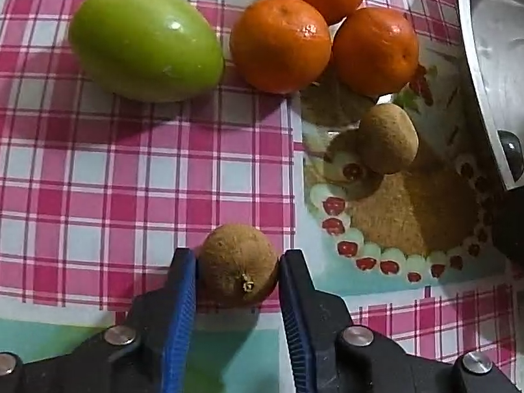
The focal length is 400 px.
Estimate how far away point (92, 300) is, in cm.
12.3
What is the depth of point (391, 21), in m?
0.14
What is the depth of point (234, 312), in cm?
13.2
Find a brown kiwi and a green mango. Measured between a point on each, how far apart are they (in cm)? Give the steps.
Brown kiwi: at (238, 264), depth ≈ 11.1 cm
Green mango: at (143, 41), depth ≈ 11.5 cm
Gap across the image ≈ 7.2 cm
Depth gap = 11.5 - 11.1 = 0.4 cm
Straight-line distance = √(gap across the image² + depth gap²) = √(7.2² + 0.4²) = 7.2 cm
